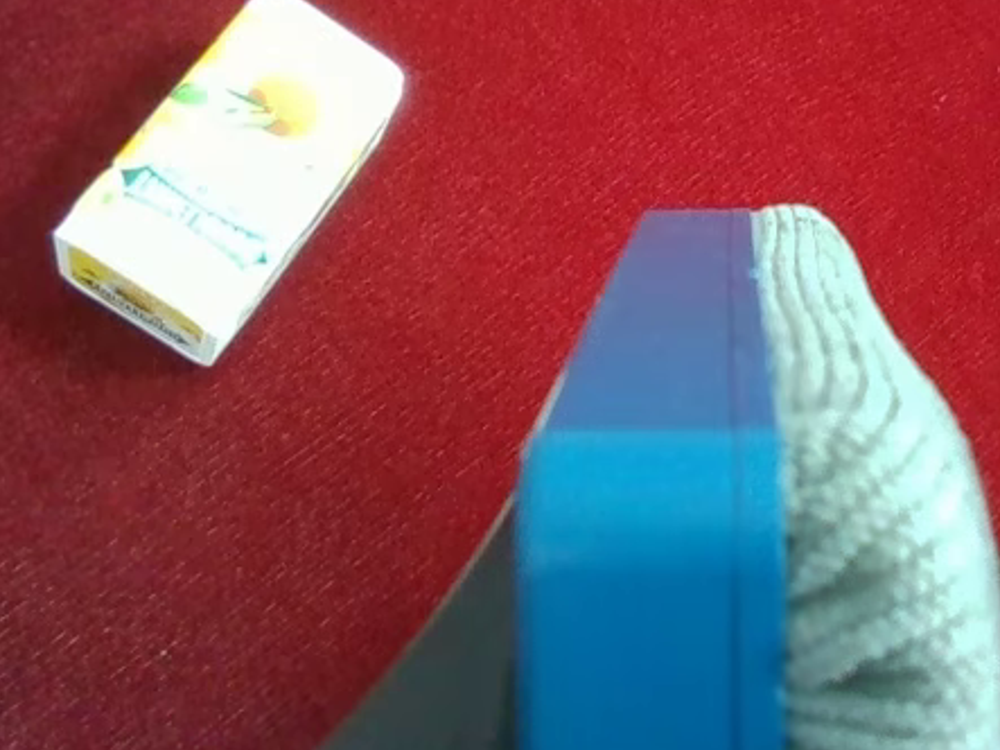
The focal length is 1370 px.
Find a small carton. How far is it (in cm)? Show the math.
Pixel: (226, 177)
Opposite edges: (120, 316), (338, 22)
Size in the image = sqrt((338 - 120)^2 + (316 - 22)^2) = 366 px
Actual size ≈ 8.6 cm
Depth = focal length * actual size / size in the image = 1370 * 8.6 / 366 = 32.2 cm
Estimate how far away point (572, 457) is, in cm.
7.4
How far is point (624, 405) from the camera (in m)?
0.08
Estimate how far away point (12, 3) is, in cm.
34.8
